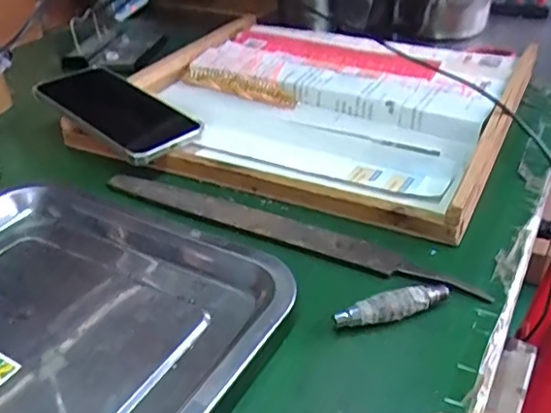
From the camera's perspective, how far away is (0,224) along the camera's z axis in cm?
41.2

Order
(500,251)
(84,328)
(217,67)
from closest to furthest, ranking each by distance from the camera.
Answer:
(84,328) < (500,251) < (217,67)

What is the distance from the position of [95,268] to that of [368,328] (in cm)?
18.7

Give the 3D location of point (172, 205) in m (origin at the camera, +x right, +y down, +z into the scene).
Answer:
(-0.080, -0.001, 0.437)

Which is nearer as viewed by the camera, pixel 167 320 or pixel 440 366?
pixel 440 366

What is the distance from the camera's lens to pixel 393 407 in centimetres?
28.7

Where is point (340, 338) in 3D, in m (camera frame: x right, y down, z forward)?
(0.037, 0.075, 0.319)

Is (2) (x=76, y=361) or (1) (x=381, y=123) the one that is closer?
(2) (x=76, y=361)

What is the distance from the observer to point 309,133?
50.5 centimetres

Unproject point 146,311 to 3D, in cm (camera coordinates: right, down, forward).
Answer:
(-7.9, 6.5, 34.6)

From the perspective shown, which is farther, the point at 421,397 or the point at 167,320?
the point at 167,320

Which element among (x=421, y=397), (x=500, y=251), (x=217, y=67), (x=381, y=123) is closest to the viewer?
(x=421, y=397)

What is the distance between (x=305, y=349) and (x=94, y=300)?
13.7 cm

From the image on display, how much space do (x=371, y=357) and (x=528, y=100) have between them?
0.401 metres

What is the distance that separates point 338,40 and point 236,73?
0.161 meters

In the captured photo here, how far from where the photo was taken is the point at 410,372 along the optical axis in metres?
0.302

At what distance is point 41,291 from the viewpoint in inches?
14.12

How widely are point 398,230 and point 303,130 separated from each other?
15.1 cm

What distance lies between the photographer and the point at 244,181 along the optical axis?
455 millimetres

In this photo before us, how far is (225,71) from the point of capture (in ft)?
2.066

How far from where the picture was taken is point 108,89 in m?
0.572

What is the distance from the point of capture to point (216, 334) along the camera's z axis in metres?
0.328

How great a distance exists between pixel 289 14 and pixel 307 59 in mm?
283
